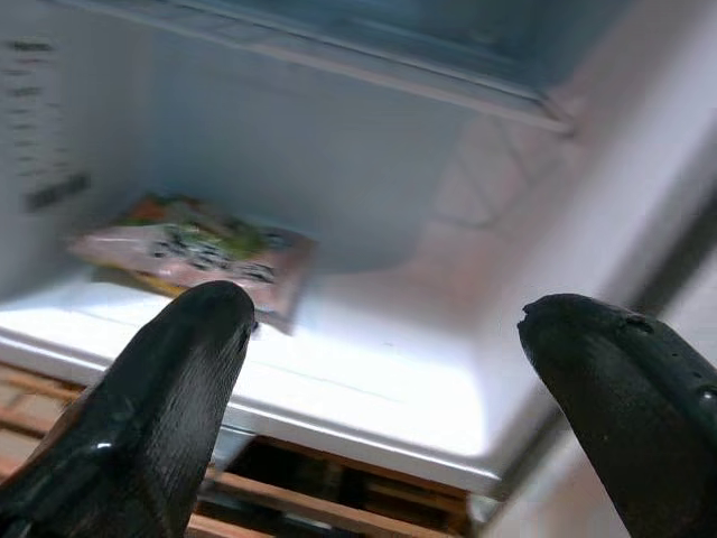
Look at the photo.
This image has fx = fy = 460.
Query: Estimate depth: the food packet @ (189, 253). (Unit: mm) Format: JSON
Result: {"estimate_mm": 344}
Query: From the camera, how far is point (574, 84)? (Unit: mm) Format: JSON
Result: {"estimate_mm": 297}
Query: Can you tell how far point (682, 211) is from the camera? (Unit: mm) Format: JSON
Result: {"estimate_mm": 182}
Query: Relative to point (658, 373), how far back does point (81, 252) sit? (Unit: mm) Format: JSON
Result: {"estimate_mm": 263}
